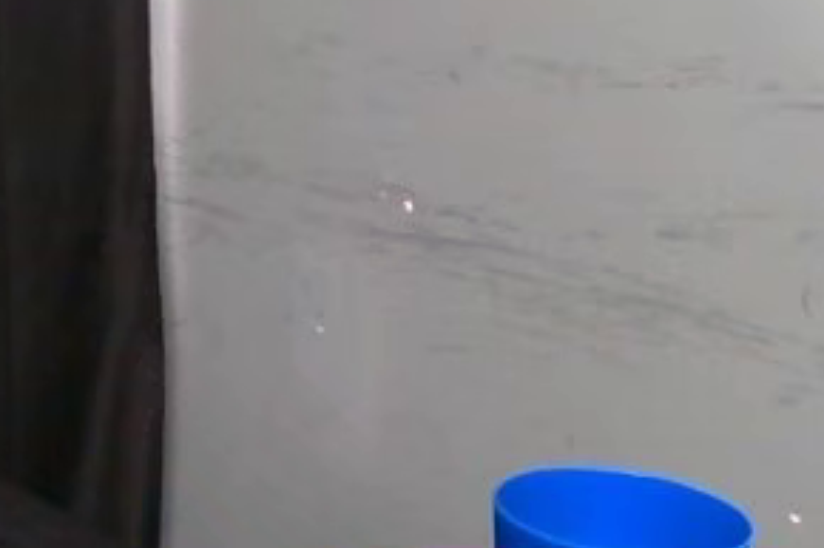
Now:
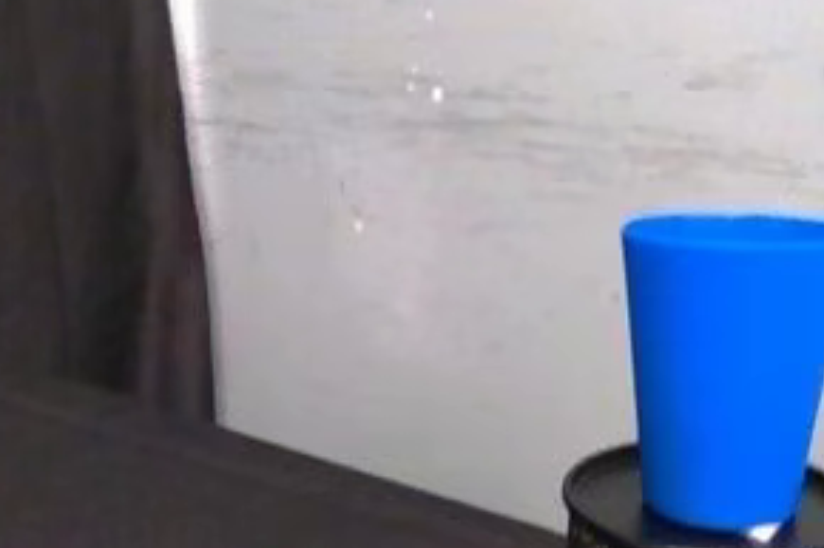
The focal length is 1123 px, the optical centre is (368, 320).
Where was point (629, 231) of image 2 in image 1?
[503, 499]
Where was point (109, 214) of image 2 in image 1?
[68, 288]
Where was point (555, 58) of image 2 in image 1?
[529, 186]
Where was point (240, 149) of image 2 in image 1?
[209, 233]
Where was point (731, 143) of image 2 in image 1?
[699, 299]
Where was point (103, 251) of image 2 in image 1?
[58, 326]
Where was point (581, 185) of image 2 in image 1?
[544, 320]
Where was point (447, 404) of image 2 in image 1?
[392, 524]
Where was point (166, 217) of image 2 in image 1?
[128, 295]
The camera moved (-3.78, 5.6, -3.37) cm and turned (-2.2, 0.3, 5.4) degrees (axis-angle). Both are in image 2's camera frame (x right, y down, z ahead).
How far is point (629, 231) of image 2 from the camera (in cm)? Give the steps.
Match in image 1: (503, 499)
Lens distortion: small
Corrected for the turn = (503, 499) rotated by (2.2, -0.3, -5.4) degrees = (510, 442)
Shift in y = 442 - 231 = 211 px
Pixels from centre = 442 - 320 = 122 px
Depth = (focal length * move down - pixels from centre * move ahead) / shift = (1123 * 5.6 - 122 * (-3.37)) / 211 = (6288.8 - (-411.14)) / 211 = 6699.94 / 211 = 31.8 cm
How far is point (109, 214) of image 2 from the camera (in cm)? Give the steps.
Match in image 1: (68, 288)
Lens distortion: small
Corrected for the turn = (68, 288) rotated by (2.2, -0.3, -5.4) degrees = (58, 274)
Shift in y = 274 - 214 = 60 px
Pixels from centre = 274 - 320 = -46 px
Depth = (focal length * move down - pixels from centre * move ahead) / shift = (1123 * 5.6 - (-46) * (-3.37)) / 60 = (6288.8 - 155.02) / 60 = 6133.78 / 60 = 102.2 cm
